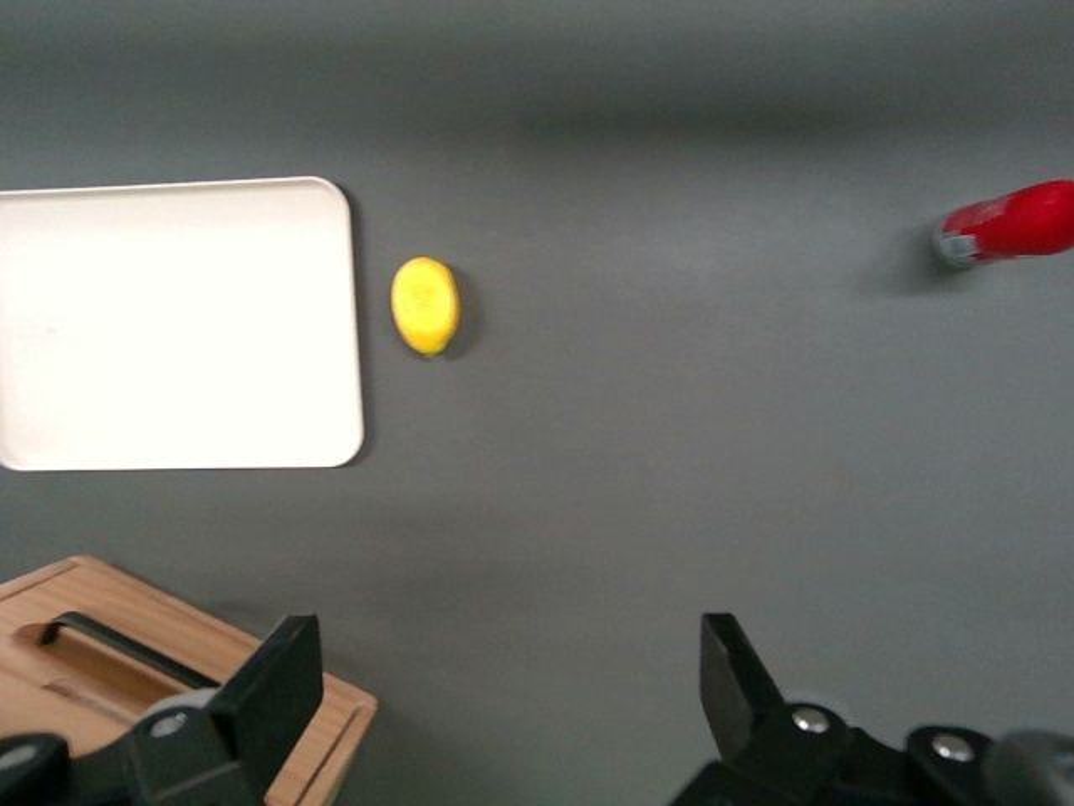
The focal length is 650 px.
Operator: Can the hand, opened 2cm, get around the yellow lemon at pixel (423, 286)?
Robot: No.
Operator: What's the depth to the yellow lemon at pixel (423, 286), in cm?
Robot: 56cm.
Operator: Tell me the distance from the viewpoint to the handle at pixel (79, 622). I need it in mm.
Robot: 525mm or so.
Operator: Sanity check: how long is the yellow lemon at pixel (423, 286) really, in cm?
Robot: Around 9cm, longest side.
